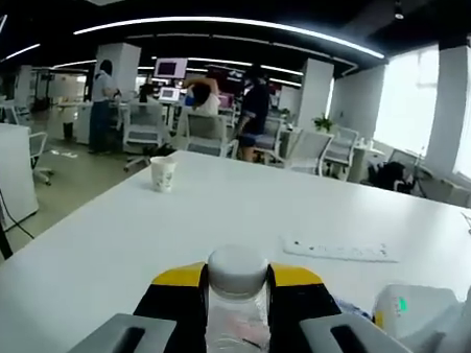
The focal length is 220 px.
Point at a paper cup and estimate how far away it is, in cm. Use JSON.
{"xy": [163, 165], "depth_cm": 55.2}
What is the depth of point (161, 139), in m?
2.607
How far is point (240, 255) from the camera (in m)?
0.111
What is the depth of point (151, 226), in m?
0.415
